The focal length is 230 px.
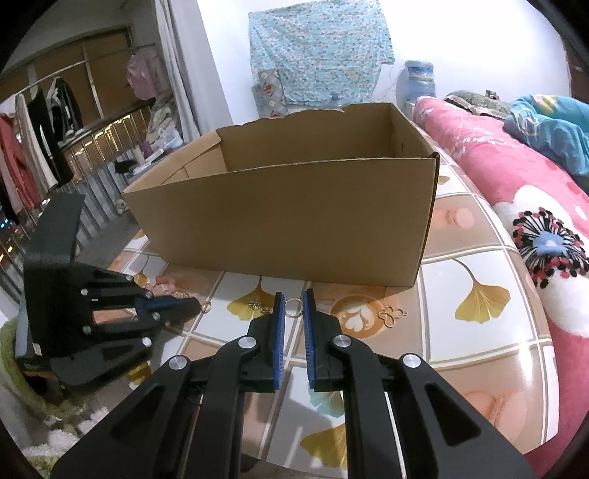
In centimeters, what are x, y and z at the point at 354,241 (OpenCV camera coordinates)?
(4.2, -0.1, 15.3)

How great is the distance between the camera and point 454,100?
0.544 metres

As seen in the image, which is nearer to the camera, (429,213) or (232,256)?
(429,213)

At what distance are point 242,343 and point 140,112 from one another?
3.020 m

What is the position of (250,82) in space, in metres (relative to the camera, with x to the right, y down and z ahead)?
(-0.406, -1.553, 1.752)

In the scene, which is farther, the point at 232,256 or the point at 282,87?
the point at 282,87

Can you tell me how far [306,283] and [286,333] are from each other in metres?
0.051

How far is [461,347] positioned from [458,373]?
20 mm

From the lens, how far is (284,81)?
175.7cm

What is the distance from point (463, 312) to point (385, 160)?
12.9 centimetres

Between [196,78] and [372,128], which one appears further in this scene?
[196,78]

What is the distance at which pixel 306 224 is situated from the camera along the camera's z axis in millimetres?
153

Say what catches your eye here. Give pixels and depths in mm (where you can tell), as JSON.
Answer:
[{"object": "pink floral blanket", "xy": [534, 206]}, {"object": "gold butterfly pendant", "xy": [391, 316], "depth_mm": 157}, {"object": "open cardboard box", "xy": [287, 217], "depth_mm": 153}]

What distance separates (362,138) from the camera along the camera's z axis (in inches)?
11.56

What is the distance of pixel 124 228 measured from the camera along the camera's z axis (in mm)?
1576

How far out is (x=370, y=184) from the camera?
11.8cm

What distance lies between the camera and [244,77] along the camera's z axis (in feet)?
5.432

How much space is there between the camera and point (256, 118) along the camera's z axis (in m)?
1.940
